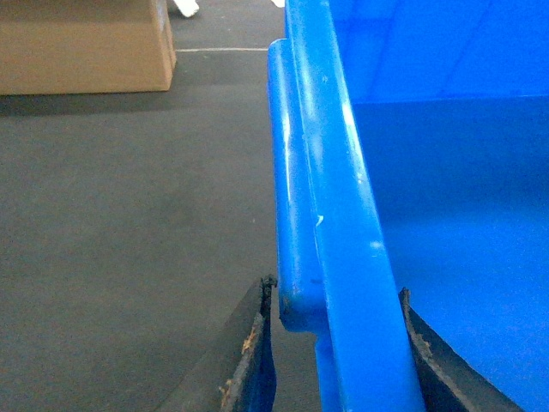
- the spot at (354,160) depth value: 90mm
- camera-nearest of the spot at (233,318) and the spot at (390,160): the spot at (233,318)
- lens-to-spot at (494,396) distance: 61mm
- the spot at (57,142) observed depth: 712mm
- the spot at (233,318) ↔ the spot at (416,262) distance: 200mm
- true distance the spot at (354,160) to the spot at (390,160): 209mm
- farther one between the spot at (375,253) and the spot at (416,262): the spot at (416,262)
